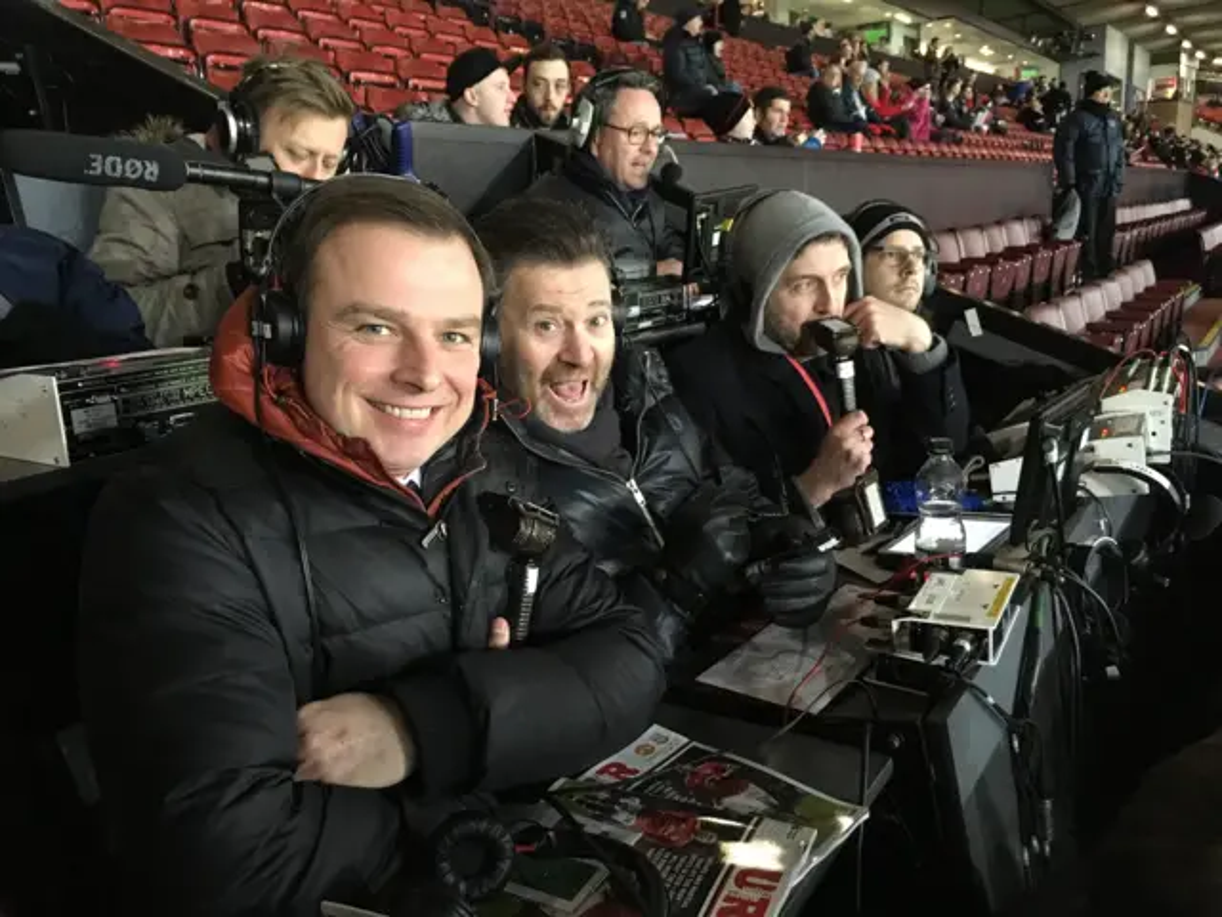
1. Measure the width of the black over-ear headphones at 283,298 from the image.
0.20 meters
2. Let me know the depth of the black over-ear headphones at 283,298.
1.14 meters
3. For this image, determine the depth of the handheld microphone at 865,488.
1.66 meters
